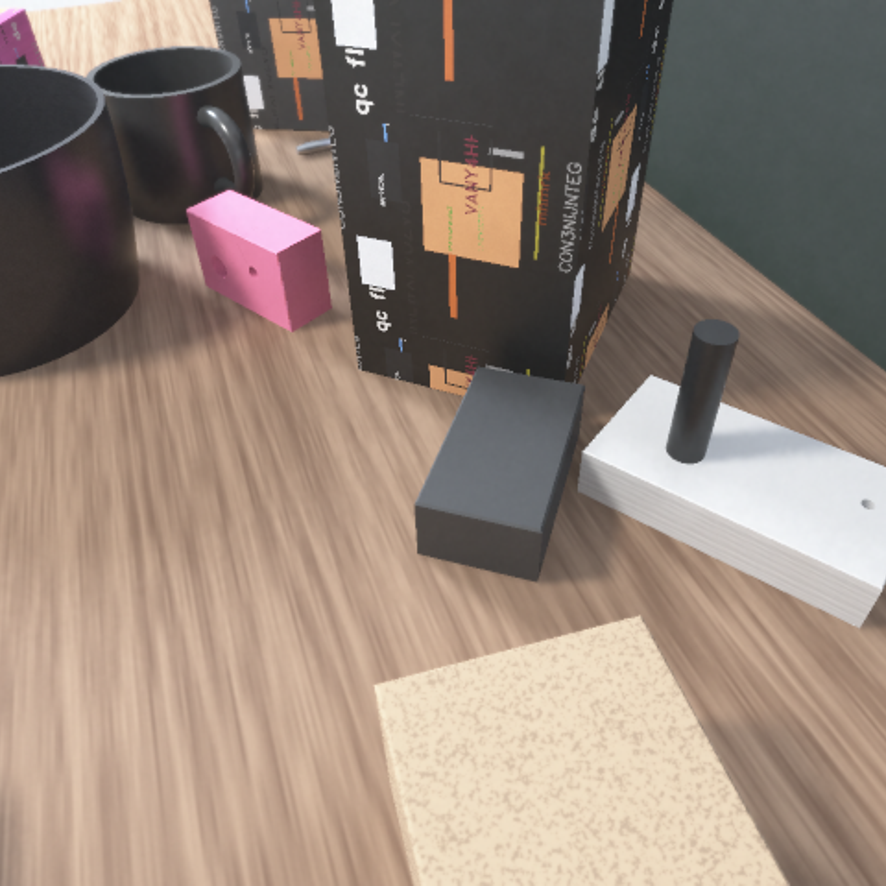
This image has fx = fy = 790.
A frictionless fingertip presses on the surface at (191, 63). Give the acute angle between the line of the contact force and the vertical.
90 deg

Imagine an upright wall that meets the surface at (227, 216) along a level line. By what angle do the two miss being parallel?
89 deg

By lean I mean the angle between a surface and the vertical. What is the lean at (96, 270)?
8 deg

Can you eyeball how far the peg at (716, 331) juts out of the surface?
4.7 cm

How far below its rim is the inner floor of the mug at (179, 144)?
6.3 cm

